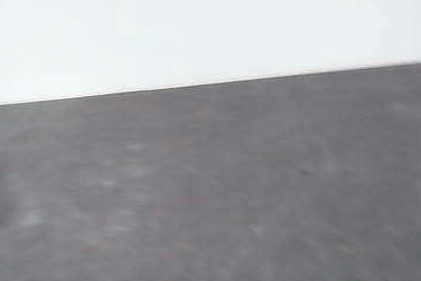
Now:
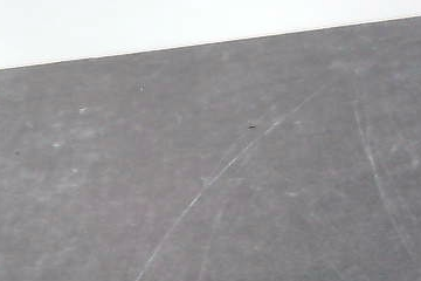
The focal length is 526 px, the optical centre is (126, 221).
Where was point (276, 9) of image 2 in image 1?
[332, 45]
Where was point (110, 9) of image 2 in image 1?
[163, 45]
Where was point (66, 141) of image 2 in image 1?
[118, 179]
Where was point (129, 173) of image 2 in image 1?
[177, 218]
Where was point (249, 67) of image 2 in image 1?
[302, 105]
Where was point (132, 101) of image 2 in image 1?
[182, 139]
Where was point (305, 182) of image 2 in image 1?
[359, 236]
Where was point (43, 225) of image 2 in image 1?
[91, 270]
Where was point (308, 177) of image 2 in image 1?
[362, 231]
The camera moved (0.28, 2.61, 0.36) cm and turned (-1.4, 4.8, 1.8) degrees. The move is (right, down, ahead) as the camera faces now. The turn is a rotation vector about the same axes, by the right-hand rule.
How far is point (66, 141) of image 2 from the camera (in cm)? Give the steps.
In image 1: (118, 179)
Lens distortion: small
Without the rotation = (118, 179) rotated by (1.4, -4.8, -1.8) degrees = (72, 167)
Disparity in y = 167 - 141 = 26 px
Pixels from centre = 167 - 221 = -54 px
Depth = (focal length * move down - pixels from centre * move ahead) / disparity = (526 * 2.61 - (-54) * 0.36) / 26 = (1372.86 - (-19.44)) / 26 = 1392.3 / 26 = 53.5 cm
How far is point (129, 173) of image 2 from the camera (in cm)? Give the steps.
In image 1: (177, 218)
Lens distortion: small
Without the rotation = (177, 218) rotated by (1.4, -4.8, -1.8) degrees = (132, 204)
Disparity in y = 204 - 173 = 31 px
Pixels from centre = 204 - 221 = -17 px
Depth = (focal length * move down - pixels from centre * move ahead) / disparity = (526 * 2.61 - (-17) * 0.36) / 31 = (1372.86 - (-6.12)) / 31 = 1378.98 / 31 = 44.5 cm
